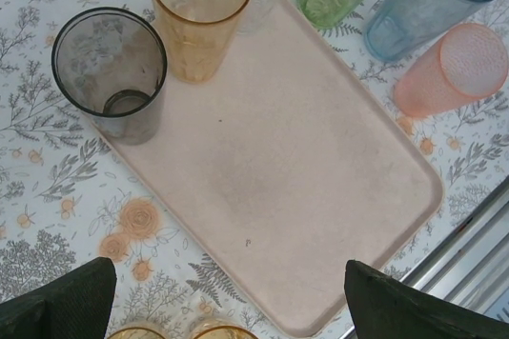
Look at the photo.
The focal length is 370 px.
### Can you tell me if the tray located at (276,159) is right or left of the flowery table cover located at (29,197) in this shot?
right

### Would moving the gripper ahead by 200 mm carry its fingertips past the tray located at (276,159)? (Y/N)
N

